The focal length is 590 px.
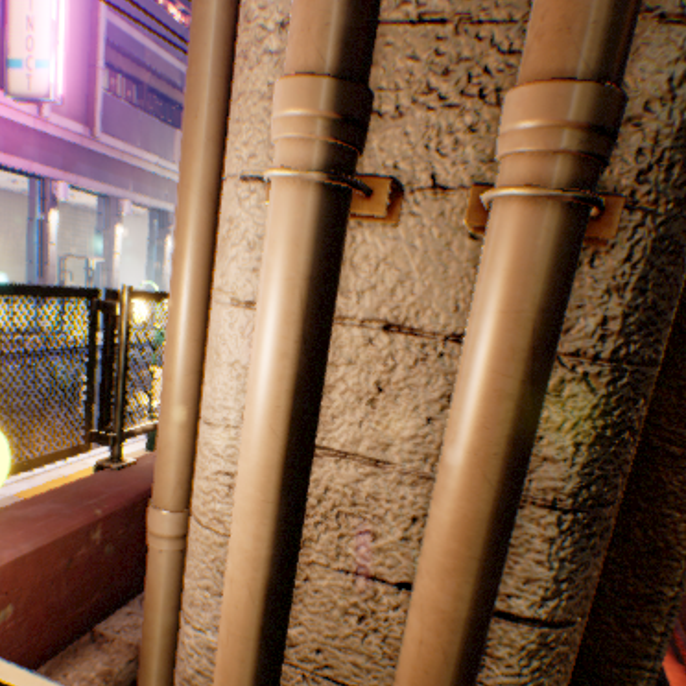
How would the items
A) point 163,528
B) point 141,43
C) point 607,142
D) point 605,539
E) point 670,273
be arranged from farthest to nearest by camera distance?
point 141,43 > point 163,528 > point 605,539 > point 670,273 > point 607,142

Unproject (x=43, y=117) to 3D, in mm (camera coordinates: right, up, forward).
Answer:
(-7636, 5579, 15402)

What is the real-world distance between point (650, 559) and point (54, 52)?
50.9ft

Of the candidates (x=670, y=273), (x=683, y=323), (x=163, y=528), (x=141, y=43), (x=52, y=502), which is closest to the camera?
(x=670, y=273)

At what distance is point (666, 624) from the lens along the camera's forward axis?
231 centimetres

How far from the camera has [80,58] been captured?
16.8m

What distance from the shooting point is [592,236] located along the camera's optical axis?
1.46m

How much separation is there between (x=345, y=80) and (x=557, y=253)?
0.60 metres

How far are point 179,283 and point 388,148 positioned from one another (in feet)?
3.57

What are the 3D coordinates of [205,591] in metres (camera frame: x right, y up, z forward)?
(-0.50, -0.91, 2.00)

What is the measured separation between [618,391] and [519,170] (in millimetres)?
697

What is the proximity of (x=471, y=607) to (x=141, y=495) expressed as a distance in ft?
9.46

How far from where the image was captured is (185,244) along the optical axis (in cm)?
243

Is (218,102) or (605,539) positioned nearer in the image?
(605,539)

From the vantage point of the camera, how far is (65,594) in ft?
10.1

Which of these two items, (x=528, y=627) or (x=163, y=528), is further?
(x=163, y=528)

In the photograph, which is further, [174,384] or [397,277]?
[174,384]

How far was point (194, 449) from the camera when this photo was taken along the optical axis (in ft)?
8.36

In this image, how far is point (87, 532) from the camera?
3.20 metres

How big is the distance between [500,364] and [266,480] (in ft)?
2.13

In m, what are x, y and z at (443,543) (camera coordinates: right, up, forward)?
(0.24, -0.49, 1.39)

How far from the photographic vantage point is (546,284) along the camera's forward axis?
1.31 m

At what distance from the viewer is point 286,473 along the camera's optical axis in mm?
1507
